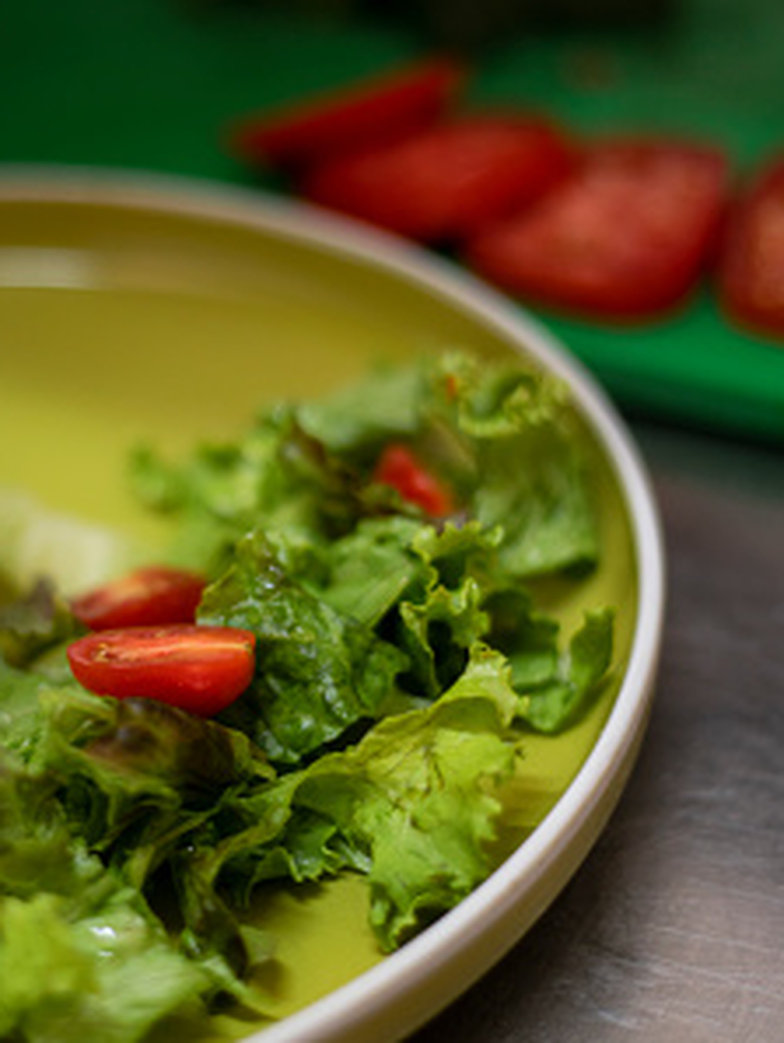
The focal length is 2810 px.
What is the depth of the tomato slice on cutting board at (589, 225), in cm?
62.1
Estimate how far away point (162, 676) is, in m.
0.481
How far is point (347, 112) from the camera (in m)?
0.659
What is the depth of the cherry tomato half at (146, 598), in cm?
51.8
